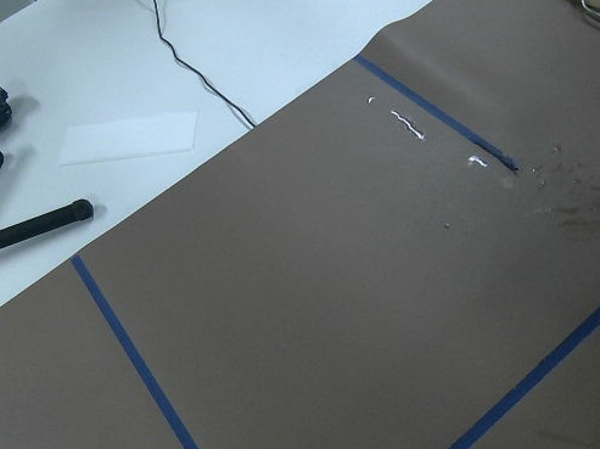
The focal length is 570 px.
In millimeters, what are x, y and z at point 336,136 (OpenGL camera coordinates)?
(41, 98, -635)

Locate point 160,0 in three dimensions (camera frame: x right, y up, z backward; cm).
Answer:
(-24.9, 39.9, -102.7)

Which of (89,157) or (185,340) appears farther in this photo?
(89,157)

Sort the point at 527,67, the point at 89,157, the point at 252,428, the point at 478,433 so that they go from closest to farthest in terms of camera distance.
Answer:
the point at 478,433, the point at 252,428, the point at 527,67, the point at 89,157

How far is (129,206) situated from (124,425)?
0.356 meters

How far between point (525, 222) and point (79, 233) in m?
0.565

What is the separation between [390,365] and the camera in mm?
483

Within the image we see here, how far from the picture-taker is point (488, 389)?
455 millimetres

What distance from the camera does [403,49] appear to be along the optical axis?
0.687 metres

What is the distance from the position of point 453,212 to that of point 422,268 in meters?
0.069

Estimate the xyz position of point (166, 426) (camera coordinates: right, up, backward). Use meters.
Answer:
(-0.117, -0.177, -0.493)

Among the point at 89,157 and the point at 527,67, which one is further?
the point at 89,157

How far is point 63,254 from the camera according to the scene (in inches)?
29.86

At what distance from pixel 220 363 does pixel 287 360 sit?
6.3cm

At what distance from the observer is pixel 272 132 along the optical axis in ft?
2.163

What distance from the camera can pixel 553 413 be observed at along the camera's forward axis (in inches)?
17.14

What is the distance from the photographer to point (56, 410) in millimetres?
522

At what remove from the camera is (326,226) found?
0.573 meters

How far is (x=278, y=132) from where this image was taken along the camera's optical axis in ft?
2.156

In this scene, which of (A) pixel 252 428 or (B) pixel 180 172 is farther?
(B) pixel 180 172

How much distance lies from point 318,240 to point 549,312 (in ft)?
0.729

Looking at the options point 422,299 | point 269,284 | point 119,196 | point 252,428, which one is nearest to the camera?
point 252,428

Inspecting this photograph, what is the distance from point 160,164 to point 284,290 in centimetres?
35.8
